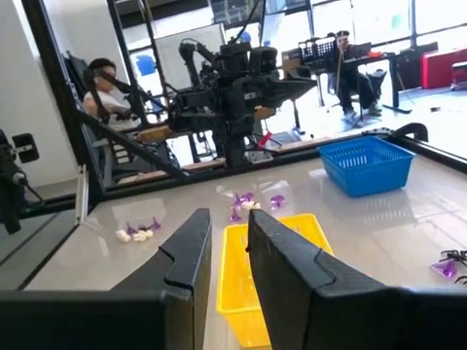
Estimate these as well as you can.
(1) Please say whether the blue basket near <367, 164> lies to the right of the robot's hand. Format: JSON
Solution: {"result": true}
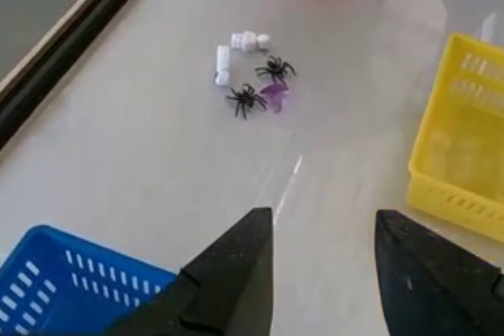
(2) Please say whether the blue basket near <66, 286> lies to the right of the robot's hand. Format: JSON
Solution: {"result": false}
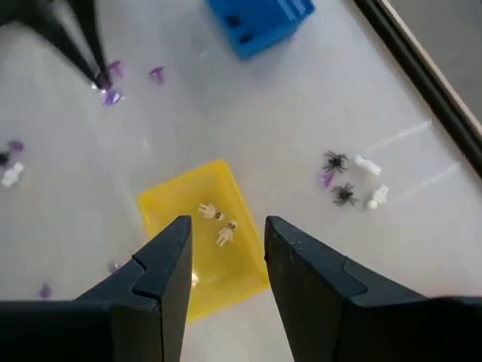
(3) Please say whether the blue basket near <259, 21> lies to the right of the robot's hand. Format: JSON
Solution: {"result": true}
